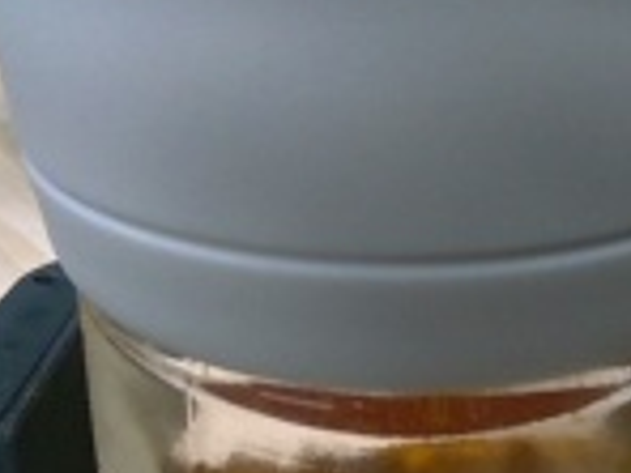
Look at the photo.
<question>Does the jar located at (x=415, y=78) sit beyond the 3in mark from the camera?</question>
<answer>No.</answer>
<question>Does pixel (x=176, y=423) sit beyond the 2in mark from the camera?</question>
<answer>Yes.</answer>
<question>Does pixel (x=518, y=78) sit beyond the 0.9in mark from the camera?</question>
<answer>Yes.</answer>
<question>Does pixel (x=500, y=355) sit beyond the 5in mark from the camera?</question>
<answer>No.</answer>
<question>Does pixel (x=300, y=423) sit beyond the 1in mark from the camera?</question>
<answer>Yes.</answer>
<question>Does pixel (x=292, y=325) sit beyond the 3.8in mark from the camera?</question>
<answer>No.</answer>
